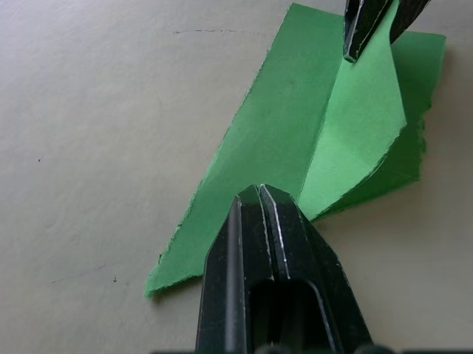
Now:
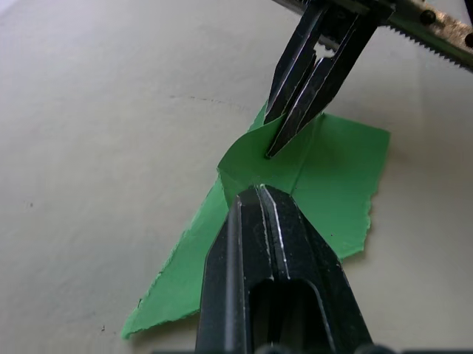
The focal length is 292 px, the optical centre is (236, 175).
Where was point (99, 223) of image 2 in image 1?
[107, 173]
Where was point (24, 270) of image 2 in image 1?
[37, 225]
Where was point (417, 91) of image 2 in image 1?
out of view
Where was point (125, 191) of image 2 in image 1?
[132, 137]
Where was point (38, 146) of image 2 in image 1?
[43, 102]
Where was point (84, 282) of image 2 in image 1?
[96, 233]
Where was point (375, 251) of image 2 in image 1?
[431, 177]
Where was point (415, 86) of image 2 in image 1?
out of view
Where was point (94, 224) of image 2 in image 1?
[102, 174]
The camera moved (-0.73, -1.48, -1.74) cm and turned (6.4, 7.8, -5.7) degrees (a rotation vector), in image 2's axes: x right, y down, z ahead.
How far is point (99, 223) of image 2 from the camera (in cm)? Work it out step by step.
In image 1: (107, 173)
Lens distortion: small
Corrected for the turn = (107, 173) rotated by (-6.4, -7.8, 5.7) degrees = (55, 191)
Disparity in x = 55 − 99 = -44 px
Pixels from centre = 55 − 236 = -181 px
Depth = (focal length × move right − pixels from centre × move ahead) ÷ disparity = (292 × (-0.73) − (-181) × (-1.74)) ÷ (-44) = (-213.16 − 314.94) ÷ (-44) = -528.1 ÷ (-44) = 12.0 cm
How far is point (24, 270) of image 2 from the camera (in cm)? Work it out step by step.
In image 1: (37, 225)
Lens distortion: small
Corrected for the turn = (37, 225) rotated by (-6.4, -7.8, 5.7) degrees = (-40, 242)
Disparity in x = -40 − 24 = -64 px
Pixels from centre = -40 − 236 = -276 px
Depth = (focal length × move right − pixels from centre × move ahead) ÷ disparity = (292 × (-0.73) − (-276) × (-1.74)) ÷ (-64) = (-213.16 − 480.24) ÷ (-64) = -693.4 ÷ (-64) = 10.8 cm
